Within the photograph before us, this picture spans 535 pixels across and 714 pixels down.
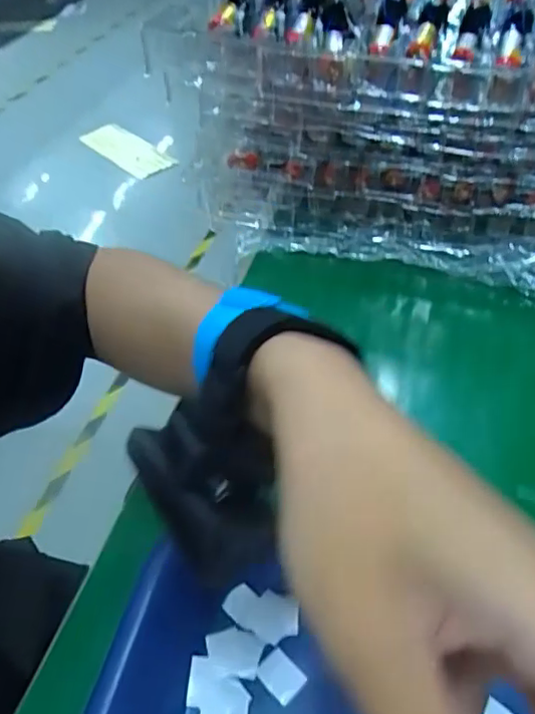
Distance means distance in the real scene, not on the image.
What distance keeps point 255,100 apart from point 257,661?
348 millimetres

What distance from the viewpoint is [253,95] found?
40.6cm

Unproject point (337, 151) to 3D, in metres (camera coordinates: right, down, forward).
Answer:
(0.054, -0.151, 0.433)

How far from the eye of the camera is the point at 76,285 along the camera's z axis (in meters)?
0.320

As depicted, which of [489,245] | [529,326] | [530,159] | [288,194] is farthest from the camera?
[529,326]

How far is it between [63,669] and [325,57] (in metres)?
0.361

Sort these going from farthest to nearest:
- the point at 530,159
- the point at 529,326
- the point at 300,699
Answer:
the point at 529,326
the point at 530,159
the point at 300,699

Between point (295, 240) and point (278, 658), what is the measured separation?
335mm

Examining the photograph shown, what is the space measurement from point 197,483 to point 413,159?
1.024ft

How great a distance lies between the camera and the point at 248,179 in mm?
473

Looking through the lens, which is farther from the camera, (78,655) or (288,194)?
(288,194)

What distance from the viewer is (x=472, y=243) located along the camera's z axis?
0.432 m

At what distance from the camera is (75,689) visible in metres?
0.273

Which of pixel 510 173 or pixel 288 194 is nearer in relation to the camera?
pixel 510 173

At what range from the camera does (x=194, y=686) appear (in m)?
0.256

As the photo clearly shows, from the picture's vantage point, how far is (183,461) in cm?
19.8

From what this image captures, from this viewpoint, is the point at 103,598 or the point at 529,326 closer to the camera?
the point at 103,598

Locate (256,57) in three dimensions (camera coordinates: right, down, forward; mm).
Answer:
(-5, -192, 388)

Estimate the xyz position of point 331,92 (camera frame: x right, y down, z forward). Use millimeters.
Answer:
(43, -169, 379)

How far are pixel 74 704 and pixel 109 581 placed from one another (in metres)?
0.054

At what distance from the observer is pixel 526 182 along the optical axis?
1.269 feet

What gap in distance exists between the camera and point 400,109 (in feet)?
1.182

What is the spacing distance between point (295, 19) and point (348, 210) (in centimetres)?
13.3
